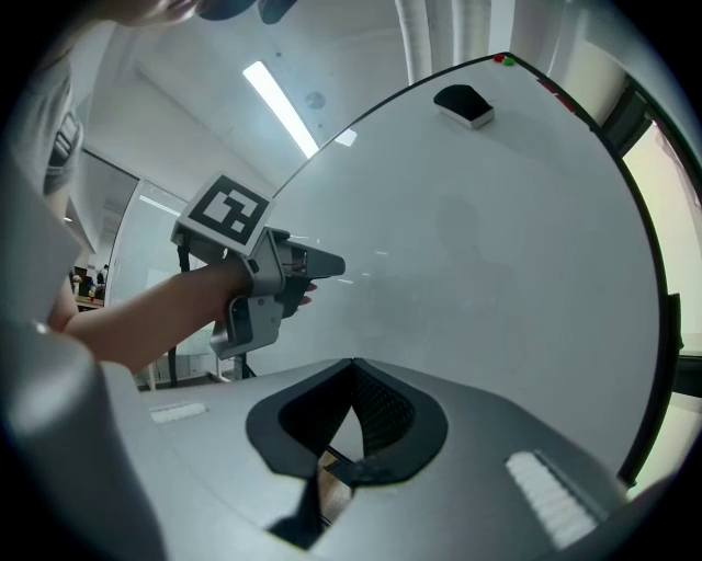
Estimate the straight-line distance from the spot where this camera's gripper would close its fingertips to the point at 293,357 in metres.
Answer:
0.378

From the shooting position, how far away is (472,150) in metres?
0.183

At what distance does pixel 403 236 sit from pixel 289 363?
43.8 cm

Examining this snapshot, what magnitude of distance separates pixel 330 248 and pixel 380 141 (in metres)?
0.277

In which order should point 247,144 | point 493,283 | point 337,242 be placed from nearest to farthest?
1. point 493,283
2. point 337,242
3. point 247,144

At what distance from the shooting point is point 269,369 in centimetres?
51.1

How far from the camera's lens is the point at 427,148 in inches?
9.30

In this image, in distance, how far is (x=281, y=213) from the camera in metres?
0.644

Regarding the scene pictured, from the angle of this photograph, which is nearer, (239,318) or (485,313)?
(239,318)

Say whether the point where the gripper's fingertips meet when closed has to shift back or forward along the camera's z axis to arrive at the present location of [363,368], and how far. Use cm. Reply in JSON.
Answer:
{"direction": "back", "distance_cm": 1.9}

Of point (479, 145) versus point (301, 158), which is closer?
point (479, 145)

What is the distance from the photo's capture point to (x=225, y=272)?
13.0 centimetres

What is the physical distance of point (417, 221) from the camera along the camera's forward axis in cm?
23.7

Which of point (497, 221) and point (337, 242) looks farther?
point (337, 242)

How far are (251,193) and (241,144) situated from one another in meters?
3.063

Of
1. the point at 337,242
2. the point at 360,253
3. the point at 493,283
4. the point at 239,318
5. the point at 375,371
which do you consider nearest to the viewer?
the point at 375,371

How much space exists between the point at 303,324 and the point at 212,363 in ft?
8.991

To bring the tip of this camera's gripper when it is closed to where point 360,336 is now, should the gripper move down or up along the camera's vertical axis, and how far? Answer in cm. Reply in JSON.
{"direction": "down", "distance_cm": 4.9}

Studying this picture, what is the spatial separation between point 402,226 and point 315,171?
428 millimetres

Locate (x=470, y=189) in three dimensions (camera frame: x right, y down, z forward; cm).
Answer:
(16.3, -12.4, 18.6)

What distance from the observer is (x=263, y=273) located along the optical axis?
0.129 meters

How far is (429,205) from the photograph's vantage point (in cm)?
22.6

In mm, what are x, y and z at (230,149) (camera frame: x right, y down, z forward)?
(-1962, -2073, 1906)

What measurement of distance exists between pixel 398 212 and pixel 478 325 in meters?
0.206

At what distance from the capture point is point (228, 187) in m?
0.111

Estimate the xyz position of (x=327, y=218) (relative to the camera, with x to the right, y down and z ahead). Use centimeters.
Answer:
(-6.3, -14.8, 39.8)

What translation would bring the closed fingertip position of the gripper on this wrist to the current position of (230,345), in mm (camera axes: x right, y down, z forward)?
(-106, 10, 21)
